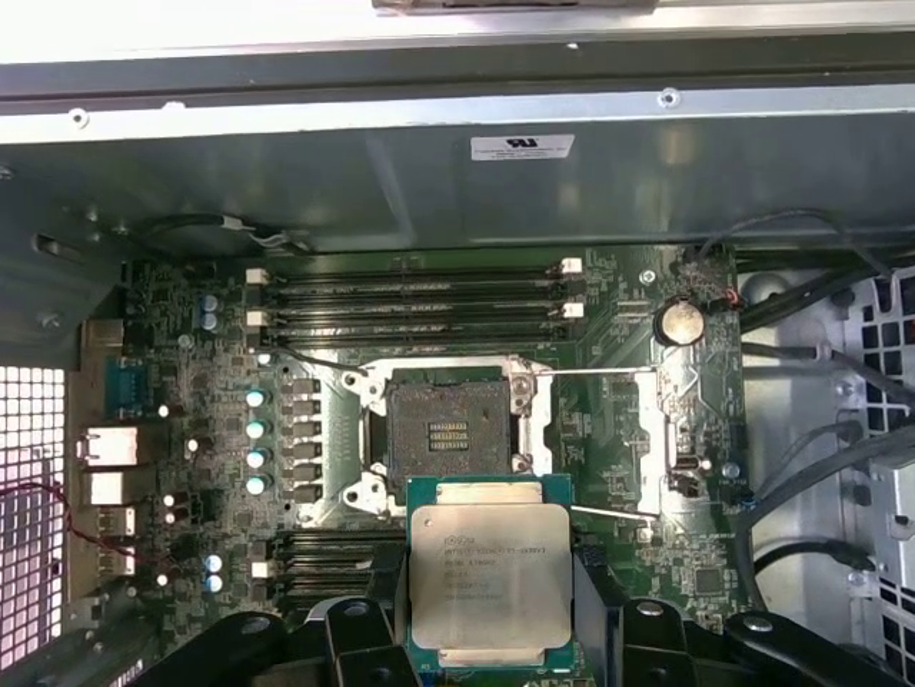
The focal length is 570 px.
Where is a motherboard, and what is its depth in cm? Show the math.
Position in the image: (283, 390)
Edge pixels: (86, 458), (743, 434)
Size in the image = sqrt((743 - 86)^2 + (458 - 434)^2) = 657 px
Actual size ≈ 30.0 cm
Depth = focal length * actual size / size in the image = 570 * 30.0 / 657 = 26.0 cm
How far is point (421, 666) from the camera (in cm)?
15.3
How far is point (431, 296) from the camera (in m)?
0.28
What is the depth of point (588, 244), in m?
0.28
